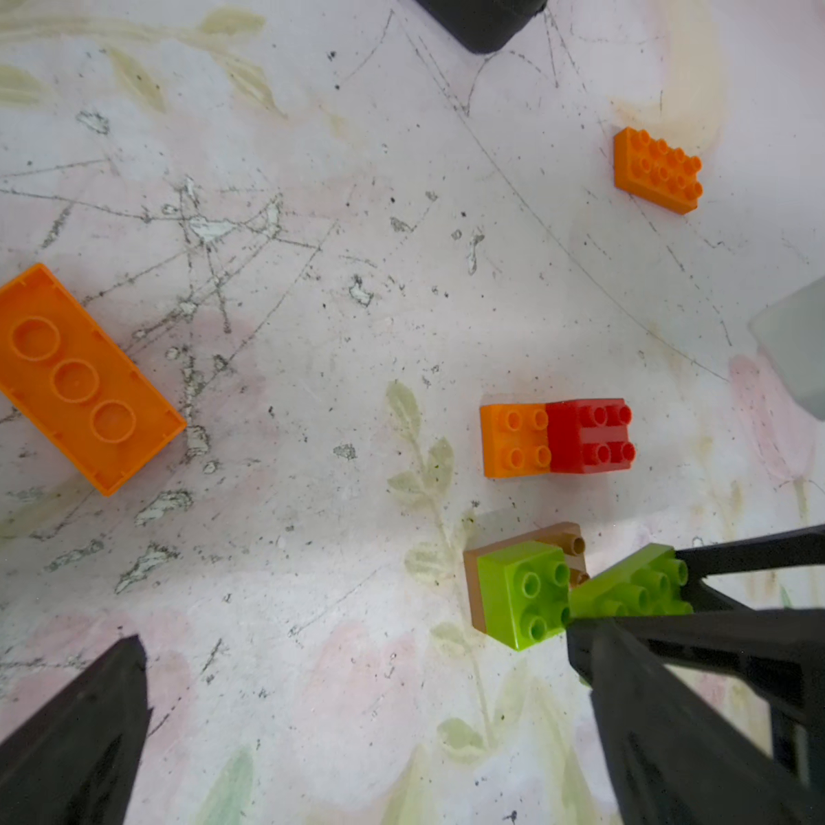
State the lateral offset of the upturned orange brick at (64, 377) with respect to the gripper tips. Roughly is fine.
left: 9 cm
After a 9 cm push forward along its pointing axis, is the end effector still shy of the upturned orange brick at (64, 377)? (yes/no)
no
